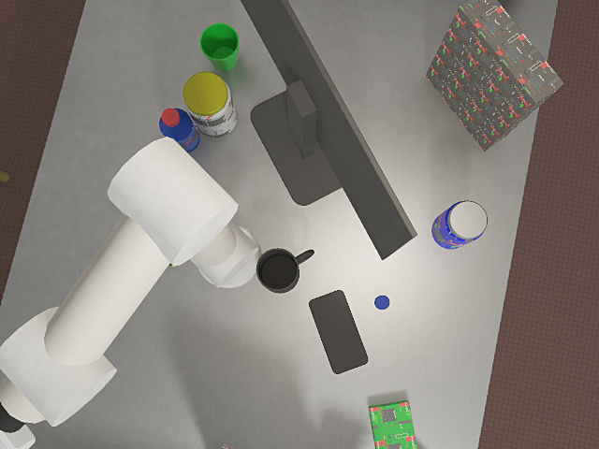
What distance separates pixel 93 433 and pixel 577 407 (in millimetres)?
1440

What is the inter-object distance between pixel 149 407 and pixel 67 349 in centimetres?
55.1

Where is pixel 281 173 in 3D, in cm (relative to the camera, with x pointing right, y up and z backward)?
(-3.5, 9.7, -129.1)

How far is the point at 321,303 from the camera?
1.258 m

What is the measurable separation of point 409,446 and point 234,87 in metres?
0.750

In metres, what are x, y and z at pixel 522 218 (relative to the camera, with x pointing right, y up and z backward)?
(0.691, 0.019, -2.091)

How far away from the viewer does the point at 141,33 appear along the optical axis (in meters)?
1.343

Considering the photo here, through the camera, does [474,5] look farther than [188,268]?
No

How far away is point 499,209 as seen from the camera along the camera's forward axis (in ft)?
4.225

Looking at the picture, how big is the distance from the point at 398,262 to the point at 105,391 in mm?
595

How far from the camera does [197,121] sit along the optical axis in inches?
47.75

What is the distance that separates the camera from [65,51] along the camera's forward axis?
2179 mm

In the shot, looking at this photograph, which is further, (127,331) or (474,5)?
(127,331)

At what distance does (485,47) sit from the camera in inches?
40.91

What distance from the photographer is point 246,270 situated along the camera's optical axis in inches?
48.84

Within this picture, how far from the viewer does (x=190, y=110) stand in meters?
1.185

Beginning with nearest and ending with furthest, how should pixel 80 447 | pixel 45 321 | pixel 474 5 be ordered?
pixel 45 321, pixel 474 5, pixel 80 447
